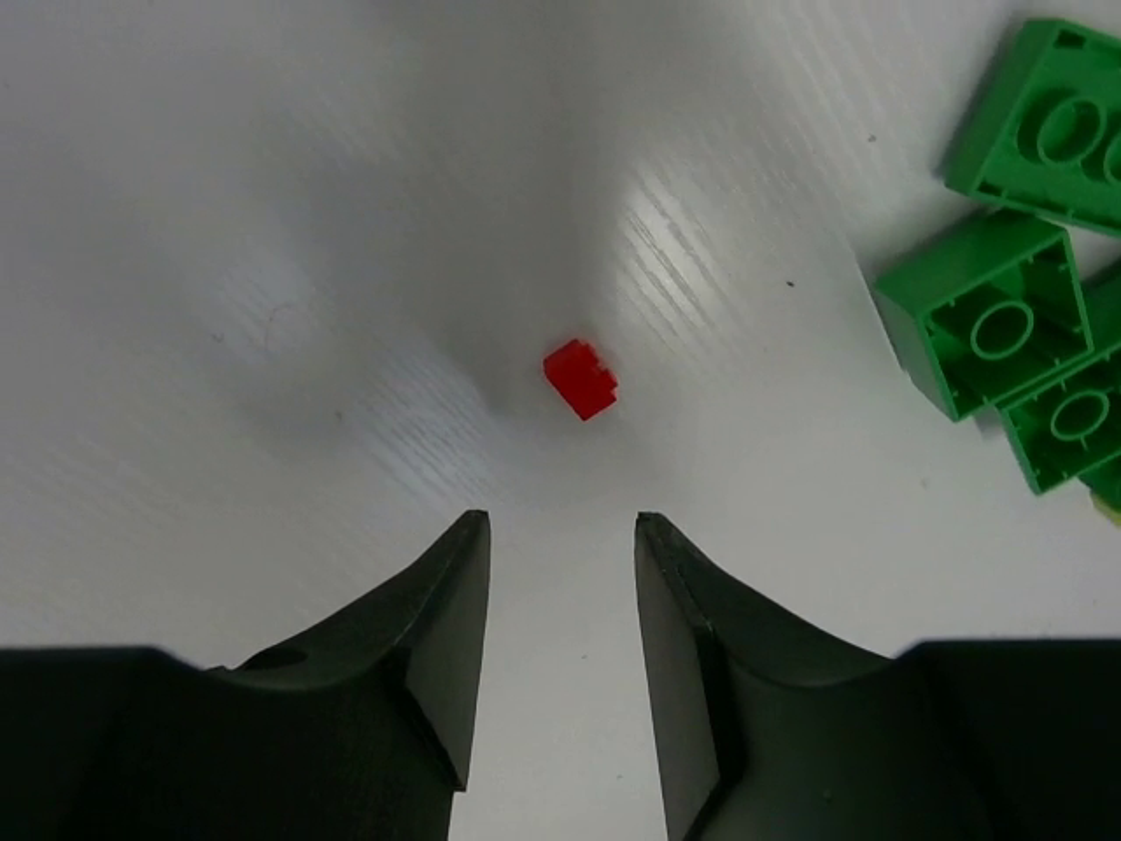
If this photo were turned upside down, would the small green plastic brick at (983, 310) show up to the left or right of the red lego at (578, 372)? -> left
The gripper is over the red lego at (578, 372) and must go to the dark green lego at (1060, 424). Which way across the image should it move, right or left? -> right
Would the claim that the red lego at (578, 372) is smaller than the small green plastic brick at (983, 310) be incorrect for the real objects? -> no
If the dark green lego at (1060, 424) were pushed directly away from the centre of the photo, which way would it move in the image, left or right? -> right
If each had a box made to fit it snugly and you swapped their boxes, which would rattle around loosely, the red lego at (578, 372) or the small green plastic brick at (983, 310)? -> the red lego
